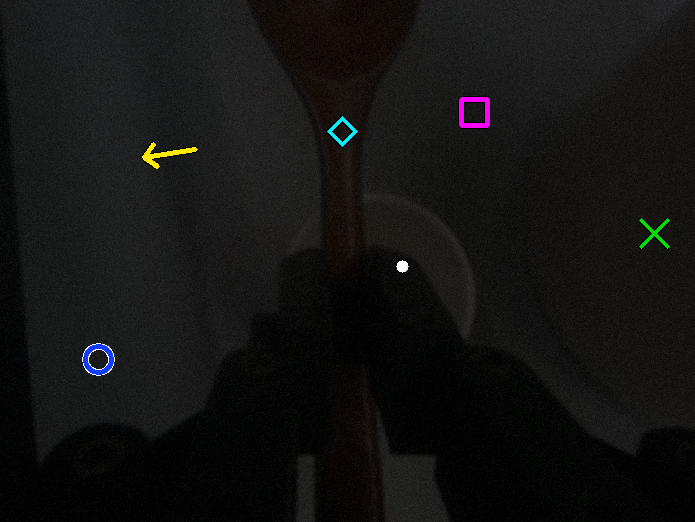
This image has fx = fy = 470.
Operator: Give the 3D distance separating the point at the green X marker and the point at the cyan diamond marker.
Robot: 4.4 in
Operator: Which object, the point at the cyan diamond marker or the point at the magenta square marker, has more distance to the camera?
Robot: The point at the magenta square marker
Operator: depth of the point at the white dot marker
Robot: 3.6 in
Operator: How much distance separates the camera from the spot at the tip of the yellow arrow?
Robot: 8.3 in
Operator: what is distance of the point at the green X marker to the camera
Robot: 6.1 in
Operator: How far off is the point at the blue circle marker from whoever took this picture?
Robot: 7.3 in
